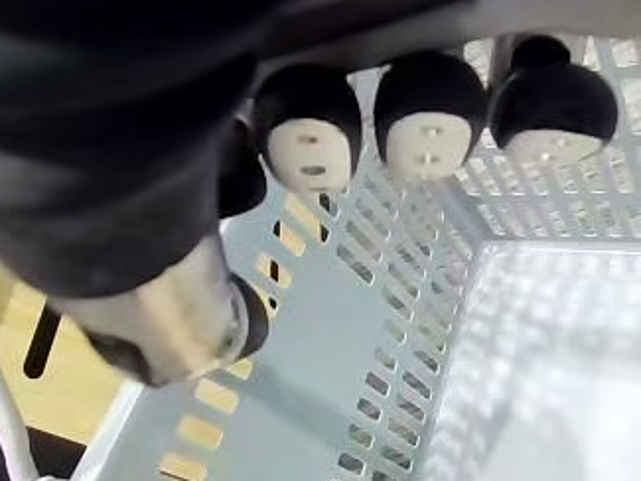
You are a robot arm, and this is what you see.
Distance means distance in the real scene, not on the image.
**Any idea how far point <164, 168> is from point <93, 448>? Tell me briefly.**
Point <164, 168> and point <93, 448> sit about 13.0 cm from each other.

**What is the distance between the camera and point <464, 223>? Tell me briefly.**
Point <464, 223> has a depth from the camera of 36.7 cm.

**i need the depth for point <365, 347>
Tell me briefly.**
Point <365, 347> appears at a camera distance of 28.7 cm.

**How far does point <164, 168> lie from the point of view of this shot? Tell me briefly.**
The depth of point <164, 168> is 6.3 cm.

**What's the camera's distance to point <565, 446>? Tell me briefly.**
By my estimate, point <565, 446> is 31.2 cm from the camera.

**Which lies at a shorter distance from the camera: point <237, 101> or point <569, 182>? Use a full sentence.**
Comparing how far point <237, 101> and point <569, 182> are from the camera, the nearer is point <237, 101>.

